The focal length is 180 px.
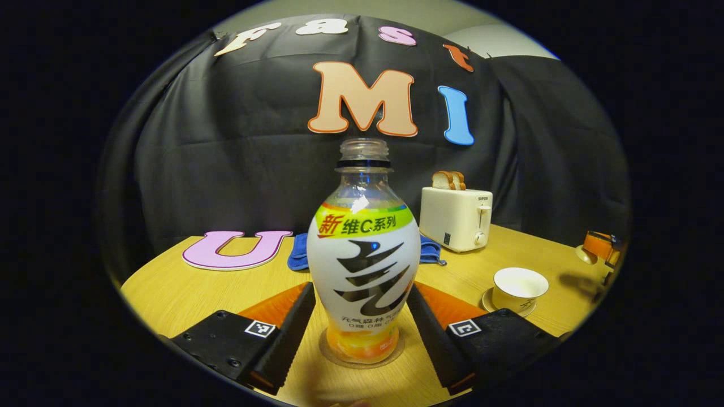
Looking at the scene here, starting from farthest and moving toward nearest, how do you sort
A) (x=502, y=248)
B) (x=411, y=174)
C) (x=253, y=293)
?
(x=411, y=174) > (x=502, y=248) > (x=253, y=293)

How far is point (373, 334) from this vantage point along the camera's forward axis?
106mm

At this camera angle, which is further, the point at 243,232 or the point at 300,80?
the point at 243,232

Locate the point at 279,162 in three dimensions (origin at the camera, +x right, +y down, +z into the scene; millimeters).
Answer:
(-276, -166, 530)

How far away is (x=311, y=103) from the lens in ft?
1.618

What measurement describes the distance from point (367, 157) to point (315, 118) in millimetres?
520

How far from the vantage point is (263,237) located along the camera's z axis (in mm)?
522

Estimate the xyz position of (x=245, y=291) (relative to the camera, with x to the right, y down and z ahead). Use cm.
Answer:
(-20.7, 16.9, 23.5)

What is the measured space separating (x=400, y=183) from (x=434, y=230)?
0.784 feet

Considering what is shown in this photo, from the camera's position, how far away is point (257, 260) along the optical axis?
14.02 inches

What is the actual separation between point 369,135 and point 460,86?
23.07 inches

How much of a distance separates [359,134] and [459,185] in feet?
1.172

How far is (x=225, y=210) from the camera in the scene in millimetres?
525

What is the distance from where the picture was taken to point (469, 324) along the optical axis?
0.204ft

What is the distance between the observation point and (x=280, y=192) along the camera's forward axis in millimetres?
559

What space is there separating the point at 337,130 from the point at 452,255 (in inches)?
21.07

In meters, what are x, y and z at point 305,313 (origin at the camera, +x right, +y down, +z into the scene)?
(-0.043, 0.089, 0.107)

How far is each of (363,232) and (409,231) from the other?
0.088ft

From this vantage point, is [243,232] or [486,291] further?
[243,232]

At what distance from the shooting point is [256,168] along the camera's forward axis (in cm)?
51.8

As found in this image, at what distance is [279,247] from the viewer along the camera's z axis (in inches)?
18.17

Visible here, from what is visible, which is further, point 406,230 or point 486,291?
point 486,291

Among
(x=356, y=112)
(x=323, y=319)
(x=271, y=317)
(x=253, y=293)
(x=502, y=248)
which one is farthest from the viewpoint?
(x=356, y=112)
